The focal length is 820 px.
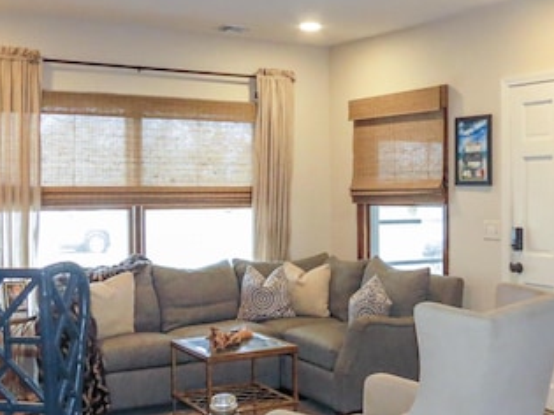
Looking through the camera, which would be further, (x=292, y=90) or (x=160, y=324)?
(x=292, y=90)

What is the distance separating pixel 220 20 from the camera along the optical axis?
5.81m

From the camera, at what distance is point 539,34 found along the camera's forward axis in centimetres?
482

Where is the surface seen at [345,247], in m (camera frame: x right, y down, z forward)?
(0.57, 0.33, 6.70)

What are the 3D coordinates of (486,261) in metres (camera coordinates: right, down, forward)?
(1.36, 0.35, 5.22)

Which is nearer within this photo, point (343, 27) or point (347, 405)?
point (347, 405)

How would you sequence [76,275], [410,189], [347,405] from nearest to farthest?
[76,275] → [347,405] → [410,189]

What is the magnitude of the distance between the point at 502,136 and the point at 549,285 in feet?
3.28

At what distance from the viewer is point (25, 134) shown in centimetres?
567

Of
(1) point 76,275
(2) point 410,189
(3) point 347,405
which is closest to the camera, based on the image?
(1) point 76,275

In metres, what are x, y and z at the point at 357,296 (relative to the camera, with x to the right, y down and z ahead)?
(0.53, 0.58, 5.27)

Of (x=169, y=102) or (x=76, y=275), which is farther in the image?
(x=169, y=102)

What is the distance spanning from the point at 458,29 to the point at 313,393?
2587 millimetres

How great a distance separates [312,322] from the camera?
18.3ft

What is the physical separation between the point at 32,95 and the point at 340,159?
95.2 inches

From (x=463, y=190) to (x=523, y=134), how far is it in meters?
0.64

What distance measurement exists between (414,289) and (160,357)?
5.44ft

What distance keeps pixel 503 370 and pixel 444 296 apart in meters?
2.81

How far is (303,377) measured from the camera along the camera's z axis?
17.0ft

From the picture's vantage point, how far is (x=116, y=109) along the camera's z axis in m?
6.05

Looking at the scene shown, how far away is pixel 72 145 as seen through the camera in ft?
19.4

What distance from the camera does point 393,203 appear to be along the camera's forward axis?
6.11 metres

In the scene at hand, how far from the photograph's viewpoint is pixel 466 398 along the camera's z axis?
2.35m
